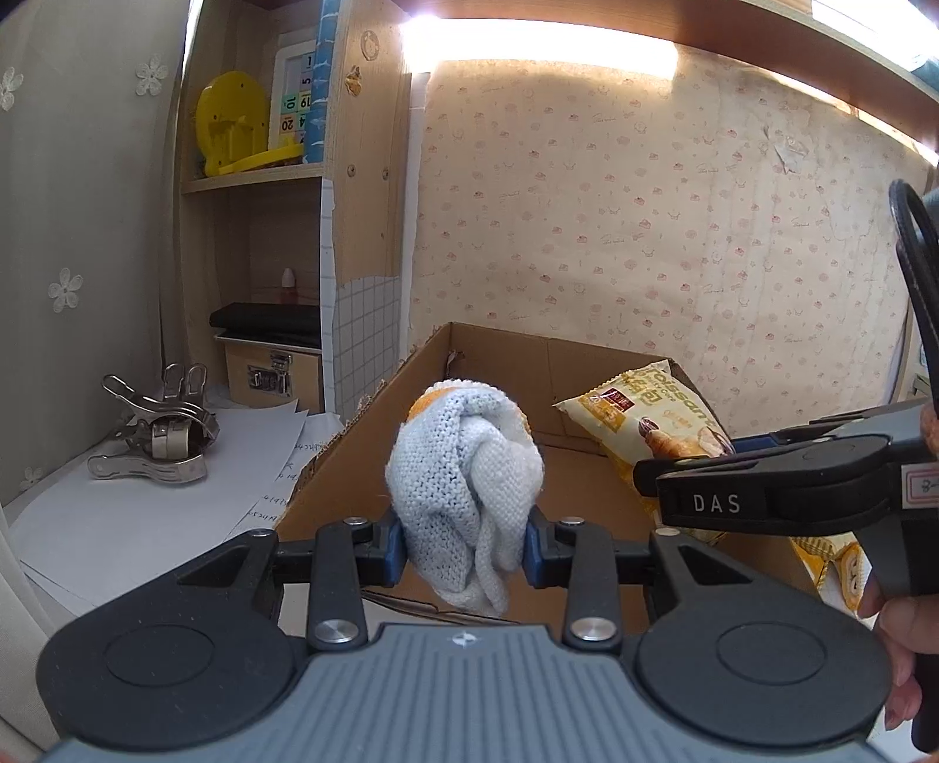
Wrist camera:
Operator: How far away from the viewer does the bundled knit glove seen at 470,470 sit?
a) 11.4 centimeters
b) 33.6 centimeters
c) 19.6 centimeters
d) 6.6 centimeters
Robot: a) 11.4 centimeters
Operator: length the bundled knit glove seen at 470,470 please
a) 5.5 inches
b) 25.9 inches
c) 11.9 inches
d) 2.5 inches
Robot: d) 2.5 inches
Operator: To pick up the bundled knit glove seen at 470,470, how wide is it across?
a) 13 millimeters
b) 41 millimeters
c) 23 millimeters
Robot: b) 41 millimeters
